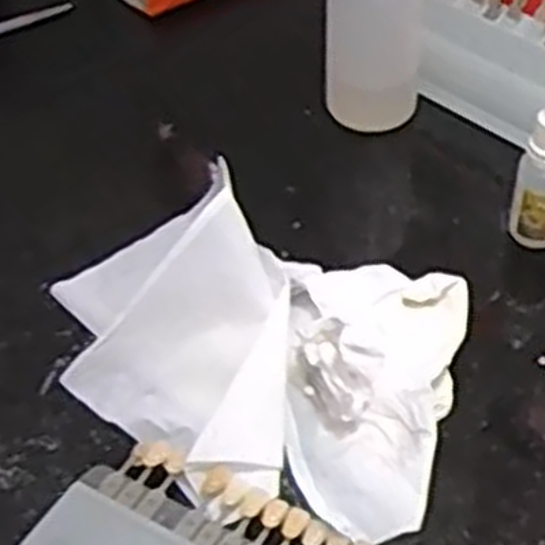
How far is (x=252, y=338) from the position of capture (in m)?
0.42

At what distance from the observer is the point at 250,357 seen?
16.12 inches

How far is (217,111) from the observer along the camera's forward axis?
54.1 cm

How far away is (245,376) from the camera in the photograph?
40.4cm

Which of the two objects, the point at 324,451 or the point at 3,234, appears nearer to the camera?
the point at 324,451

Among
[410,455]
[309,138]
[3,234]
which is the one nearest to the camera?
[410,455]

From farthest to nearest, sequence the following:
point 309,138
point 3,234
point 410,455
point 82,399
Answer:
point 309,138, point 3,234, point 82,399, point 410,455

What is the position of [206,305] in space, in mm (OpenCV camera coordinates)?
(-26, 13, 424)

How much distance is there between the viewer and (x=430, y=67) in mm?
534

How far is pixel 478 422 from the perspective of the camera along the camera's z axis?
40.3 cm

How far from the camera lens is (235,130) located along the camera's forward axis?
0.53 m

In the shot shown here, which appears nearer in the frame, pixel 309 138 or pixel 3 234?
pixel 3 234

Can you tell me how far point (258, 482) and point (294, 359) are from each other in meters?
0.05

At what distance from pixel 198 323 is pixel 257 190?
9.8cm

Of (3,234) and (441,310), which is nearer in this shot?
(441,310)

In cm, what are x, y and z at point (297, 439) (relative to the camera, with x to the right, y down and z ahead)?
(0.9, 6.3, 39.5)

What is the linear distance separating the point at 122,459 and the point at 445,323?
0.14 metres

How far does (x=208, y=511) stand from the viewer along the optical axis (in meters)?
0.38

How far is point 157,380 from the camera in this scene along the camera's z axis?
16.62 inches

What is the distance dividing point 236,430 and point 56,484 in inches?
2.71

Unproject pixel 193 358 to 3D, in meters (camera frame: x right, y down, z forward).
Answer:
(-0.031, 0.034, 0.422)

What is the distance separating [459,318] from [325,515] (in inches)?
4.04

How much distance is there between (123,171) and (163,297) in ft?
0.36
